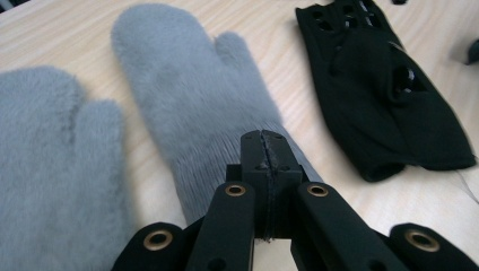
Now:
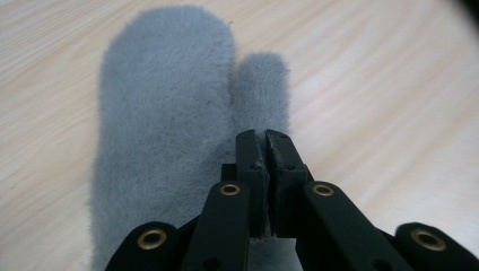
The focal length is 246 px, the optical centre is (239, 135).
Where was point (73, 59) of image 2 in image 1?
out of view
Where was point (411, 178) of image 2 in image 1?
hidden
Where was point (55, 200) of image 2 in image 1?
out of view
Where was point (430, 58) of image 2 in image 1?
[282, 80]
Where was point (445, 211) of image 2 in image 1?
hidden
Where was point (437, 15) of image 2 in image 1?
[288, 47]
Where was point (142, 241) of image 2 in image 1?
on the gripper
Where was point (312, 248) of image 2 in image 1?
on the gripper
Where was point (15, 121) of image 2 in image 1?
out of view
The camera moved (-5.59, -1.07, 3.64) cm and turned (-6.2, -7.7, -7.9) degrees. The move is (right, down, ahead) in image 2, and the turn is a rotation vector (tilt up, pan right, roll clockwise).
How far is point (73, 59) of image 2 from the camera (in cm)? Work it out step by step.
Same point in image 1: out of view, so can't triangulate
Depth by eye: about 17.7 cm
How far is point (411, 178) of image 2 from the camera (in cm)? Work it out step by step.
Same point in image 1: hidden, so can't triangulate
Depth by eye: about 13.3 cm
